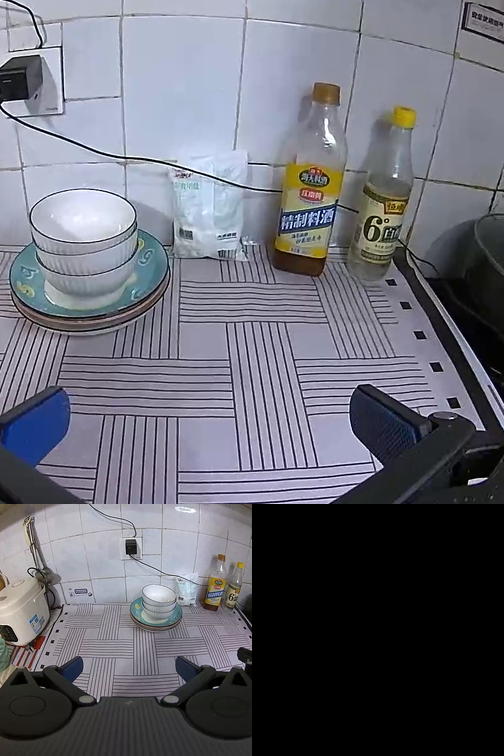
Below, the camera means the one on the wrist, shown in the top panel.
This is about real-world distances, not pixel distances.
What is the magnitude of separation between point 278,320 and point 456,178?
1.174ft

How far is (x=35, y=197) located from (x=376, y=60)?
493mm

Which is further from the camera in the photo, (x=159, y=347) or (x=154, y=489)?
(x=159, y=347)

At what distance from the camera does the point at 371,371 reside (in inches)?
18.90

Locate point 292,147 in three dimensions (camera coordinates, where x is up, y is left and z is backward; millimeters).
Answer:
(127, -50, -538)

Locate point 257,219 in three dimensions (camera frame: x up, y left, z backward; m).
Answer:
(0.046, -0.008, -0.640)

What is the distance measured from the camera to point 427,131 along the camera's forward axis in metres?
0.586

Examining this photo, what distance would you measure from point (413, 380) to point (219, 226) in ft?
0.998

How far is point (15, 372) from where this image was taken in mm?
421

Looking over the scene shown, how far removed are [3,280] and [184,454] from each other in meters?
0.352

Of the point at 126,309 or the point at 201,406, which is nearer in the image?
the point at 201,406

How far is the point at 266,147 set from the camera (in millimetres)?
578

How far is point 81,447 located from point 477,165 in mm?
648

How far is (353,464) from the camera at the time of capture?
1.256 ft

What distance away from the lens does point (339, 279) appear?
60.9 centimetres

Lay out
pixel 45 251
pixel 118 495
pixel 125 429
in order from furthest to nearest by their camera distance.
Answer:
pixel 45 251 > pixel 125 429 > pixel 118 495

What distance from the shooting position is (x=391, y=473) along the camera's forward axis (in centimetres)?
6.8

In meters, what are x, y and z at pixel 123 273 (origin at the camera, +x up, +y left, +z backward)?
(-0.024, 0.149, -0.508)

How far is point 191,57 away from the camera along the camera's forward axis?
0.498 m

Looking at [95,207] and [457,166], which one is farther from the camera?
[457,166]

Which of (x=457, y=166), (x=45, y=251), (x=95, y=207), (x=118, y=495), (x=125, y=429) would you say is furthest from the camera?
(x=457, y=166)

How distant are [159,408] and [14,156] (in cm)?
38.7

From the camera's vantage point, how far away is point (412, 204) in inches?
25.77
